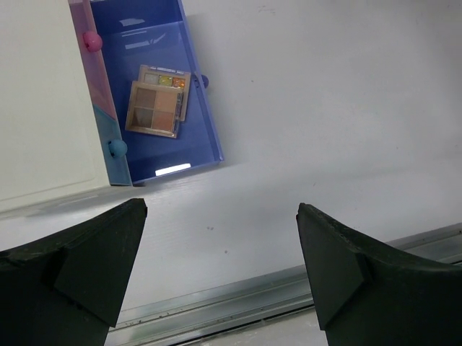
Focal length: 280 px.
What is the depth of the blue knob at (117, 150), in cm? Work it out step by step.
Real size ≈ 1.7 cm
Edge pixels: (116, 139), (119, 157)
Apparent size = √((119 − 116)² + (157 − 139)²) = 18 px
Distance = focal length × real size ÷ apparent size = 280 × 1.7 ÷ 18 = 26.4 cm
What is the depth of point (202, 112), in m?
0.402
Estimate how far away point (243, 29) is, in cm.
42.2
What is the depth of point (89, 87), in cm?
24.3
